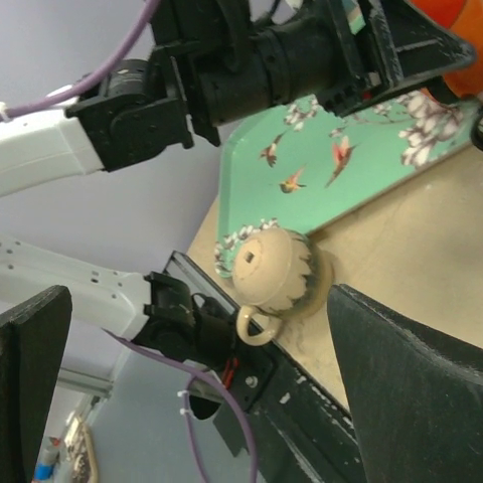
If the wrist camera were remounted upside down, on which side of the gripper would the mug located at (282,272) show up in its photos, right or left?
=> Left.
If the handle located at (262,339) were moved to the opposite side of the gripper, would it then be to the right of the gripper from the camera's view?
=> No.
